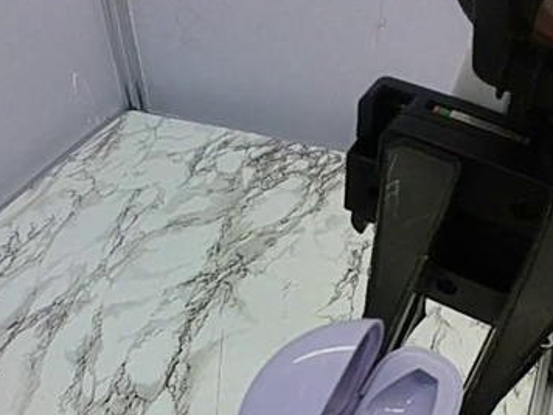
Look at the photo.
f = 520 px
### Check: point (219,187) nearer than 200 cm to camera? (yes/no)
Yes.

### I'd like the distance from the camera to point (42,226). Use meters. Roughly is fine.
0.65 m.

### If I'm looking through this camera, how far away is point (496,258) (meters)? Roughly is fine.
0.15 m.

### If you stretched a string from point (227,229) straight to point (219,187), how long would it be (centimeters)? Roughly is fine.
9 cm.

